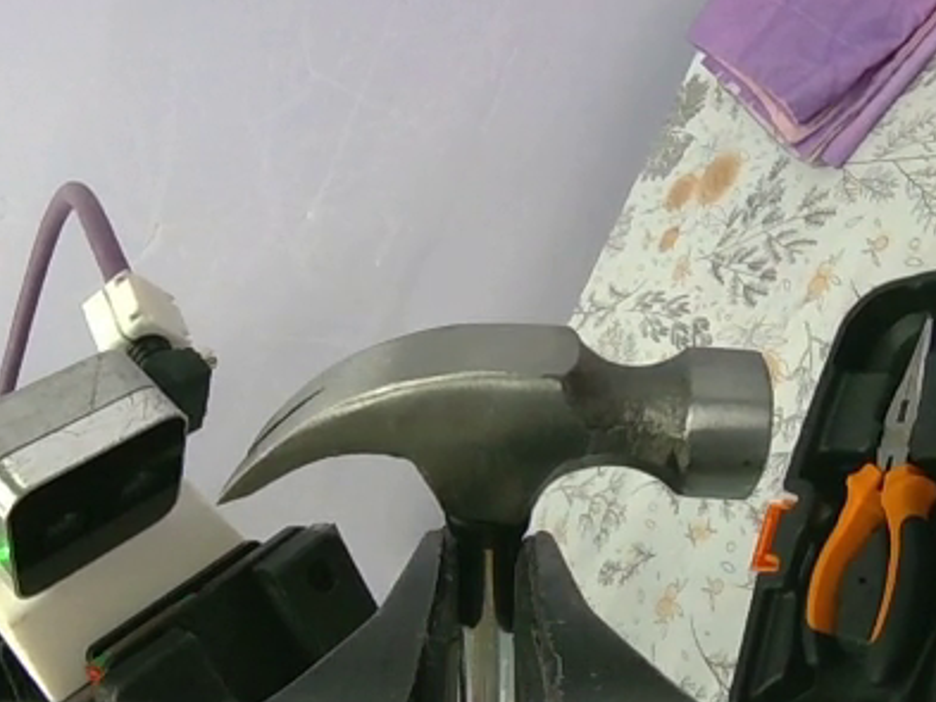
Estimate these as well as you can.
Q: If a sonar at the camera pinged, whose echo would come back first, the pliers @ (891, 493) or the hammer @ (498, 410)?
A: the hammer
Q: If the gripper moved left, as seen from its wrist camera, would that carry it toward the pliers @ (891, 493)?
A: no
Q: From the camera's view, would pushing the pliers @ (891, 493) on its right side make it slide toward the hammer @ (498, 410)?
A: yes
